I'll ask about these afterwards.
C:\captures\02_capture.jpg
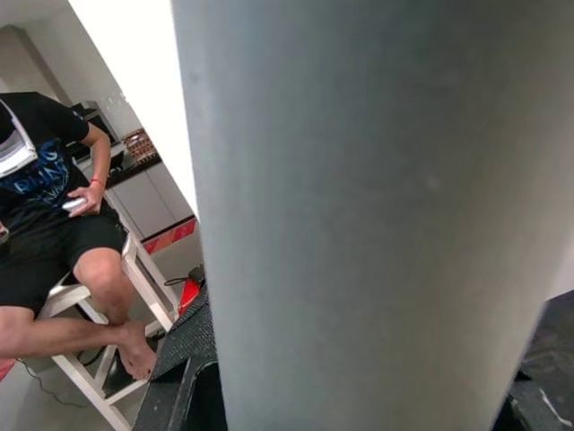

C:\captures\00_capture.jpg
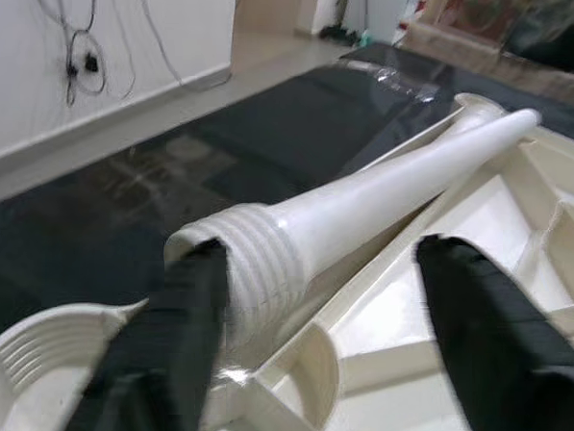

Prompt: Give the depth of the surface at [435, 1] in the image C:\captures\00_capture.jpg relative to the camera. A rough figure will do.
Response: Depth: 102 cm.

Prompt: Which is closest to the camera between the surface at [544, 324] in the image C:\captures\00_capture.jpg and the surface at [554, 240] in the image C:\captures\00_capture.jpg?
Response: The surface at [544, 324] in the image C:\captures\00_capture.jpg is nearer.

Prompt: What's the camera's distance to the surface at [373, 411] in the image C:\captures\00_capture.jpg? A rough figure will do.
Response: About 16 cm from the camera.

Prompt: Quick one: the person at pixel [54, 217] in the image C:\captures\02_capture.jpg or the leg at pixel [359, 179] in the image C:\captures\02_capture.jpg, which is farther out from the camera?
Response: The person, I'd say.

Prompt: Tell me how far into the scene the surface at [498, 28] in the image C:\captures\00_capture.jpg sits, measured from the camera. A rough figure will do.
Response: It's about 97 cm away.

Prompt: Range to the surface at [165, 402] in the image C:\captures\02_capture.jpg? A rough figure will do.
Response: Close to 6 cm.

